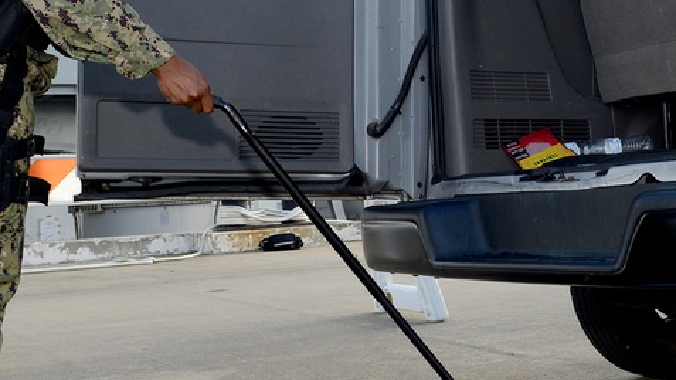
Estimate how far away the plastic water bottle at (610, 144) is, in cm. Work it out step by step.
Endpoints: (567, 146), (653, 142)
Real span ≈ 25.5 cm
Apparent span = sqrt((653 - 567)^2 + (146 - 142)^2) = 86 px
Focal length ≈ 1050 px
Distance = focal length * real span / apparent span = 1050 * 25.5 / 86 = 311.3 cm
